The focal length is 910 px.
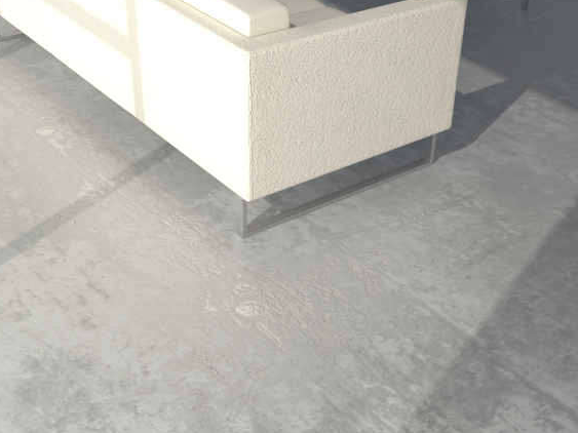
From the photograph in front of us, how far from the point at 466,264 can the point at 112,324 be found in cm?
99

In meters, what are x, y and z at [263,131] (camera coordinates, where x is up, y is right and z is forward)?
(0.22, -0.07, 2.43)

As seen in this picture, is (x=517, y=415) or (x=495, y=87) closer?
(x=517, y=415)

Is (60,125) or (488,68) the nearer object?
(60,125)

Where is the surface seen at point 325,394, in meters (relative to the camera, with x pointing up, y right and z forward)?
(-0.41, 0.09, 2.11)

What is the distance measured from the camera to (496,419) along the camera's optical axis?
204cm

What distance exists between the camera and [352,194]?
2.86 m

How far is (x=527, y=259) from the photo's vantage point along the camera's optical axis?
2.58 metres

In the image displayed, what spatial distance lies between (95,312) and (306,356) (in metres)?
0.56

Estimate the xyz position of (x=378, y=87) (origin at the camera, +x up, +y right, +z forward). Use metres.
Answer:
(0.37, 0.26, 2.63)

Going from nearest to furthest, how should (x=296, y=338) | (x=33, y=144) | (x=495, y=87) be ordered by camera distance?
(x=296, y=338)
(x=33, y=144)
(x=495, y=87)

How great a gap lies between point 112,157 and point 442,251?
1143 mm

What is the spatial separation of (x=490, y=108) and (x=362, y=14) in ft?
3.45

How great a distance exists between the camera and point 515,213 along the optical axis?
2787mm

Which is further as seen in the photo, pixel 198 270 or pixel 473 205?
pixel 473 205

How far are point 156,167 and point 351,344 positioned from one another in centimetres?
104

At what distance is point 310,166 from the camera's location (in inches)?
103

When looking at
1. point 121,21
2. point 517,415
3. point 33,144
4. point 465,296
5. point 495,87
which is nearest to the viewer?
point 517,415

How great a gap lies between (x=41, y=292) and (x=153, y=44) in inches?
30.7

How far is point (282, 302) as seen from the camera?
7.87 feet

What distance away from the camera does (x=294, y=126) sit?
249cm

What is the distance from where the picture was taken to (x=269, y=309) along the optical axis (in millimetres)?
2374

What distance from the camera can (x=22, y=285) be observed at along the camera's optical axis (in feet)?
8.02
